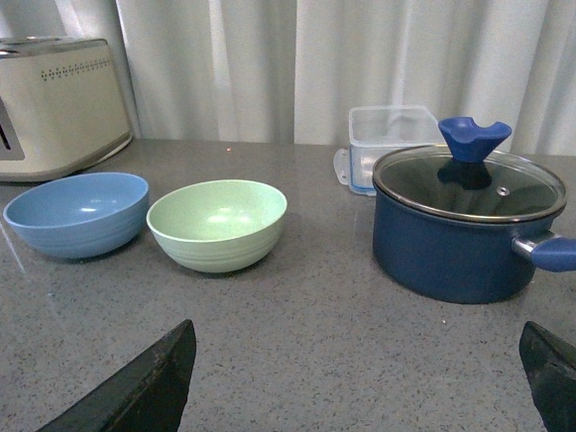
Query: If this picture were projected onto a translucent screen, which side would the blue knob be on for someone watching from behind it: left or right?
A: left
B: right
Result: A: left
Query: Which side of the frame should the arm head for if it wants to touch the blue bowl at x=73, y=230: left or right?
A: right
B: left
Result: B: left
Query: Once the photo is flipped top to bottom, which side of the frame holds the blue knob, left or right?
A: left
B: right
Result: B: right
